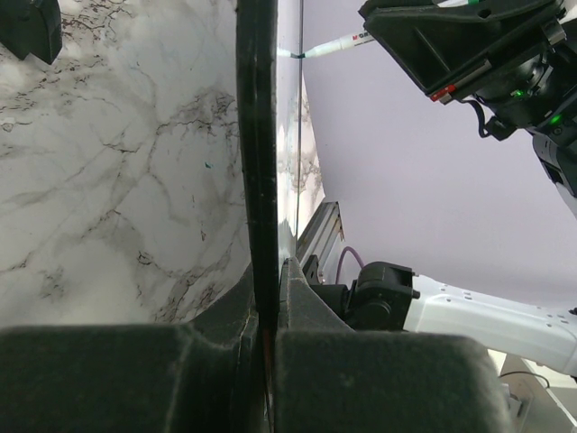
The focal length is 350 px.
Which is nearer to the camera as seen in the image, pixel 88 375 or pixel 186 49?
pixel 88 375

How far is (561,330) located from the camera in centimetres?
37.4

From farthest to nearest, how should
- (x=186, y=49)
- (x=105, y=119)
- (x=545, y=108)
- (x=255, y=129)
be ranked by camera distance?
(x=545, y=108) > (x=186, y=49) > (x=105, y=119) > (x=255, y=129)

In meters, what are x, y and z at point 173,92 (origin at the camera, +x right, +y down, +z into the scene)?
(-0.089, -0.097, 0.266)

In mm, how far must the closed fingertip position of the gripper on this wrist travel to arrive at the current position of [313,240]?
435

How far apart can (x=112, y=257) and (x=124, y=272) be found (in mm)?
13

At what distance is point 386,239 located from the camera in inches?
29.46

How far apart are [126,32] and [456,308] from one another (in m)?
0.41

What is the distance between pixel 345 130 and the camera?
67.6 centimetres

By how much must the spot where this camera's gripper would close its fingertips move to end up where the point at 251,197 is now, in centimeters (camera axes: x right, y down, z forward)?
(-0.2, -2.4, -7.5)

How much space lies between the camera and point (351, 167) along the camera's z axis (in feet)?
2.31

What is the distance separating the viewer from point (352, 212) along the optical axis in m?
0.74

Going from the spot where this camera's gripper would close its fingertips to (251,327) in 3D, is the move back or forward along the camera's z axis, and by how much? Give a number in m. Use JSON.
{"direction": "back", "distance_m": 0.072}

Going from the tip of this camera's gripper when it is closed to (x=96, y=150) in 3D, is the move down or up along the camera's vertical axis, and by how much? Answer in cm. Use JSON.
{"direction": "up", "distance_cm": 5.8}

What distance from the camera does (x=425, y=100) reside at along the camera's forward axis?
618 mm

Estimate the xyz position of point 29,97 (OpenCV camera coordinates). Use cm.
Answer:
(-12.2, -5.7, 16.3)

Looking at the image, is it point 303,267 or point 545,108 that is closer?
point 545,108

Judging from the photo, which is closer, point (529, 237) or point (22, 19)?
point (22, 19)

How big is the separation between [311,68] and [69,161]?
0.55 m

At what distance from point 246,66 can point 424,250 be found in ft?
2.42

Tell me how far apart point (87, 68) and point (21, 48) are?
4.1 cm

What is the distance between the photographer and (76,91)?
0.19 meters

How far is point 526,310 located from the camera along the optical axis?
0.40 meters

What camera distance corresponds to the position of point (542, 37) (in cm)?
24.6

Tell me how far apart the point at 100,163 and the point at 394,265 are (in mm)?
375

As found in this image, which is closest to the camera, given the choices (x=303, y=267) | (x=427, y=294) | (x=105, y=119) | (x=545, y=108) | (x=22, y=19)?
(x=22, y=19)

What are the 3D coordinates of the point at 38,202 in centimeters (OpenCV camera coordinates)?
(-11.8, -0.9, 16.3)
